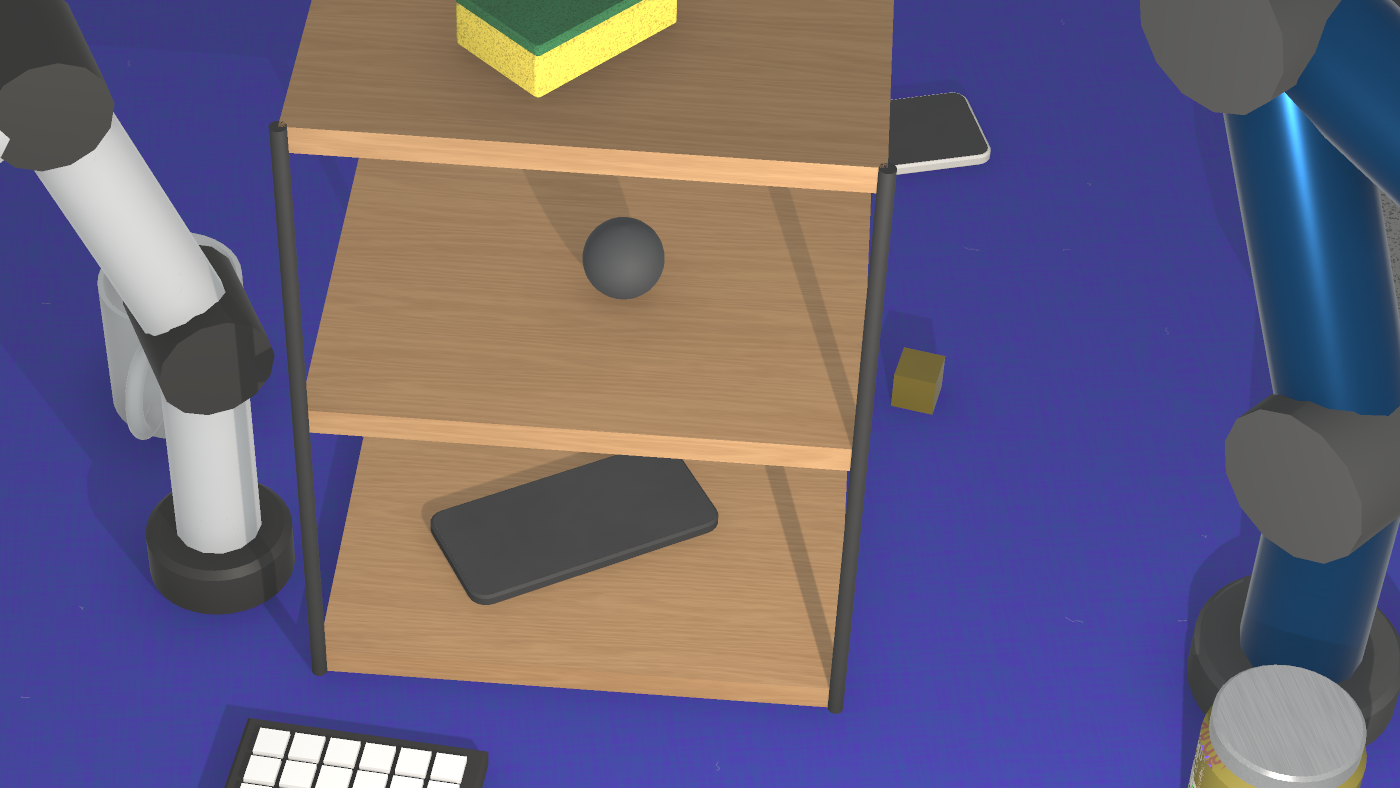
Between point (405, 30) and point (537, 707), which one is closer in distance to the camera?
point (405, 30)

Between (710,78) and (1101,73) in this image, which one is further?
(1101,73)

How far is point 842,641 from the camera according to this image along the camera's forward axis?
1.628 m

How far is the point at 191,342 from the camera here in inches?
61.68

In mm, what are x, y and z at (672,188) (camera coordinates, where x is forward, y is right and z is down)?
(1679, -15, -112)

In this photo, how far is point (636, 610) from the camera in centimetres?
169.7

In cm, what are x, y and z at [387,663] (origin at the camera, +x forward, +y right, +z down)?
(167.0, -16.9, 14.6)

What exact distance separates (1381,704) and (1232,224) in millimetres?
435

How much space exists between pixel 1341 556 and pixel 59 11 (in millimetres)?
681

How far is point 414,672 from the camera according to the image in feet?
5.492

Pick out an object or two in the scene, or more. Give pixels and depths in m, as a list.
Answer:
- phone [571, 524]: 1.732 m
- ball [623, 258]: 1.582 m

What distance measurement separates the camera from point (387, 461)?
177.5 centimetres

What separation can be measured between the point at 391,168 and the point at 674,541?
0.859ft

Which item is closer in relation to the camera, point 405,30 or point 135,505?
point 405,30

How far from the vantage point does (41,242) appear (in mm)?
1927

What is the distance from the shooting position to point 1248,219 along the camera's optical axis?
149.9cm

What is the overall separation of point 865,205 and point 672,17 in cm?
23.4

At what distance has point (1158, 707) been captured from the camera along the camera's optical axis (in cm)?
167.9
